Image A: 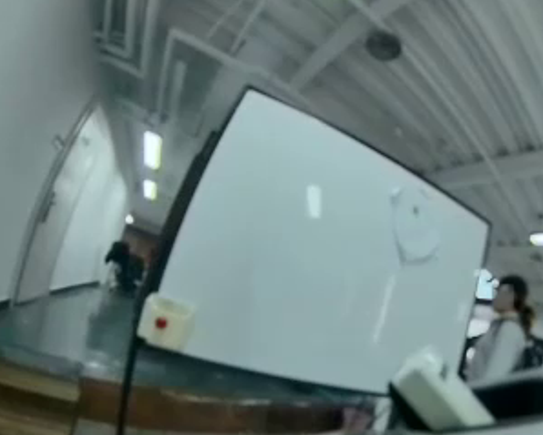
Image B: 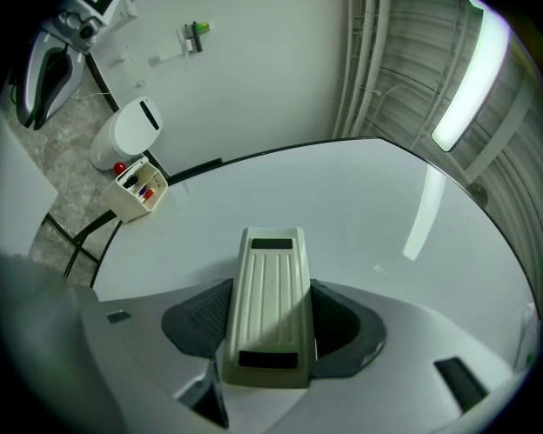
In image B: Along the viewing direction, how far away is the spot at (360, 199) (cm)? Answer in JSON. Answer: {"result_cm": 16.9}
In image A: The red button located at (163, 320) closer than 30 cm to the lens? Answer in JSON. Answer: {"result": false}
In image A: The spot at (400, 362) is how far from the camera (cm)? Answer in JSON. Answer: {"result_cm": 81.6}
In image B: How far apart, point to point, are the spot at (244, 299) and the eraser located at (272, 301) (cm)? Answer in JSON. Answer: {"result_cm": 2.0}
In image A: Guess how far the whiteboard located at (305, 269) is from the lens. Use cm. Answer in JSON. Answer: {"result_cm": 86.5}
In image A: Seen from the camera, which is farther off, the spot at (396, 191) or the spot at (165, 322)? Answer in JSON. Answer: {"result": "spot at (396, 191)"}
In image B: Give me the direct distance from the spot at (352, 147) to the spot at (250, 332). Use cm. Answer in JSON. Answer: {"result_cm": 42.3}
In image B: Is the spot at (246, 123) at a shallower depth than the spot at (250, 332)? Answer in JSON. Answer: {"result": false}
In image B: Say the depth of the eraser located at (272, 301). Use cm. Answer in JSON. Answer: {"result_cm": 8.5}
